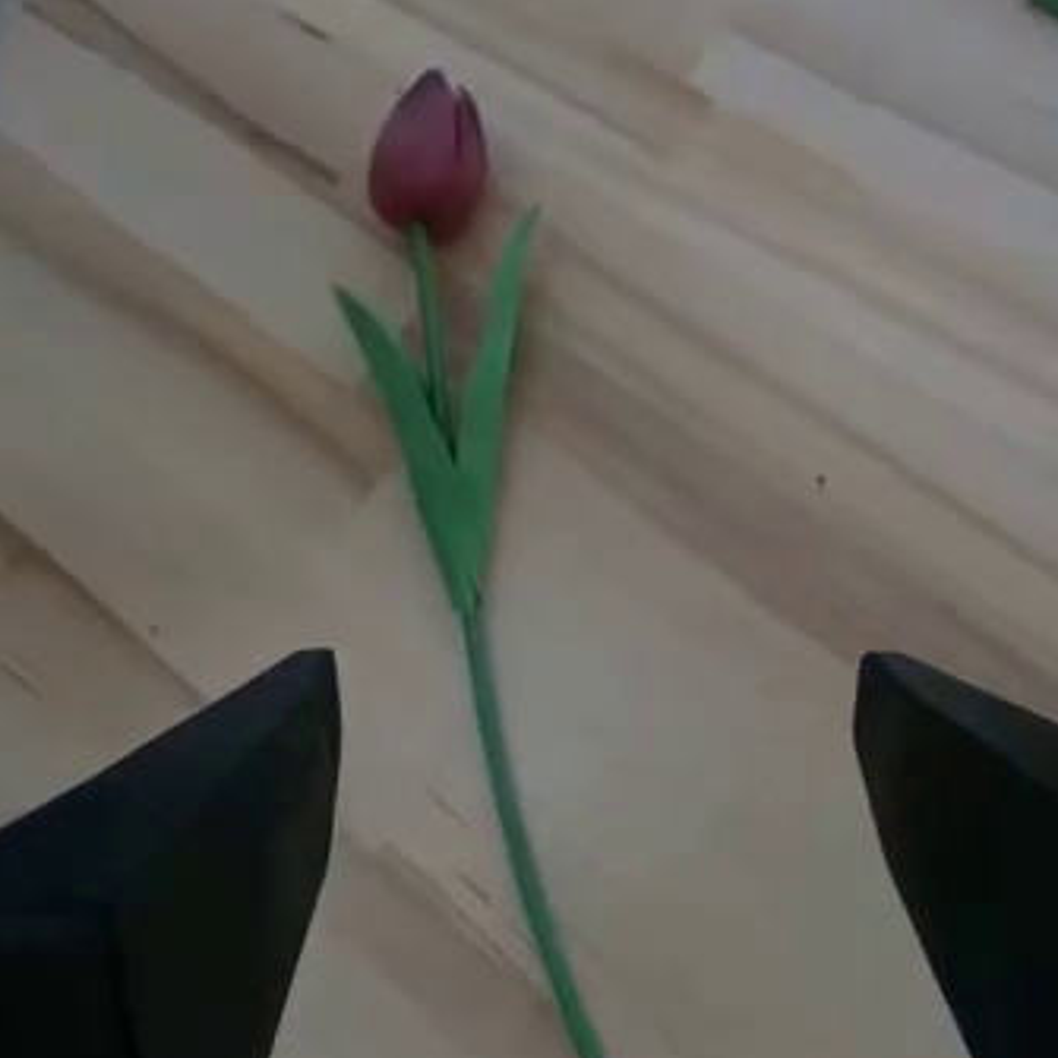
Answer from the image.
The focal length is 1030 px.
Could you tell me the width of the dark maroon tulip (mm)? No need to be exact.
approximately 36 millimeters
